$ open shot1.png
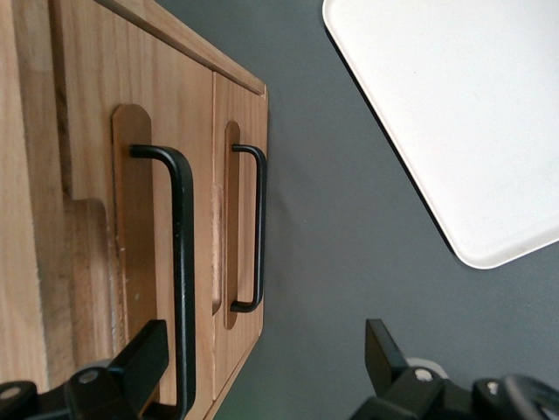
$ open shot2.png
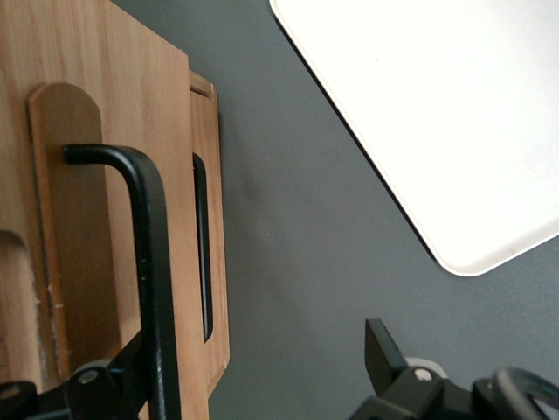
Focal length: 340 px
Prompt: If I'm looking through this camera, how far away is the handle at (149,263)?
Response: Approximately 12.1 cm.

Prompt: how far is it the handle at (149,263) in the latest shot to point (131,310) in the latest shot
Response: The distance is about 6.4 cm.

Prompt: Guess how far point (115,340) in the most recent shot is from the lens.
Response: 15.6 cm, roughly.

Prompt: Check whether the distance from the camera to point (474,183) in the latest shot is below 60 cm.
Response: Yes.

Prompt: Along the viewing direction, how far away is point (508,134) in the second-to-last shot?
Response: Roughly 37.9 cm from the viewpoint.

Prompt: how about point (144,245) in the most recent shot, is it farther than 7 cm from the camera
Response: Yes.

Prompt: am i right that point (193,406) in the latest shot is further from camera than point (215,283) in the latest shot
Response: No.

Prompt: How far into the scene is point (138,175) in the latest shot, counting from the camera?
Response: Approximately 12.5 cm.

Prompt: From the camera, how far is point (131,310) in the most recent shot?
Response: Point (131,310) in the most recent shot sits about 16.9 cm away.

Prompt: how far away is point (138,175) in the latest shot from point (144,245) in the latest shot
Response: Straight line: 2.6 cm.

